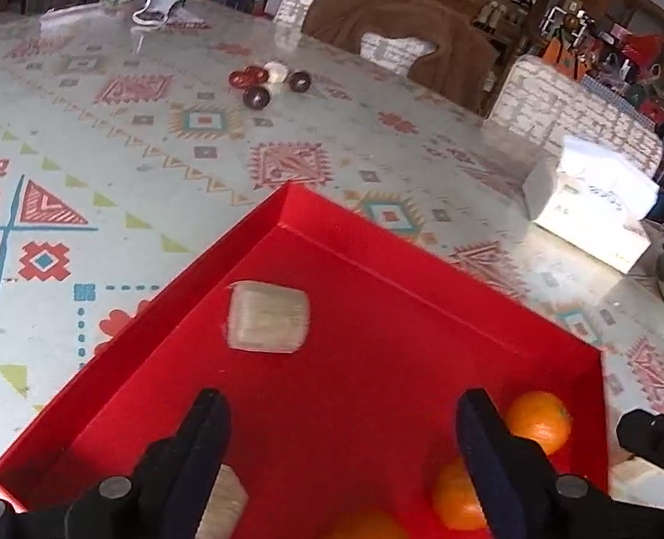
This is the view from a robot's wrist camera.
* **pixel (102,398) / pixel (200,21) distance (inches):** 25.5
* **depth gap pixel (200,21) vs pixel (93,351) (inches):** 17.0
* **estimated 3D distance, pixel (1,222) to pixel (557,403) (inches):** 13.2
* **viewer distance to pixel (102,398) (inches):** 6.5
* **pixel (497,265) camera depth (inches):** 14.1
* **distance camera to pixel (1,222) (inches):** 8.7
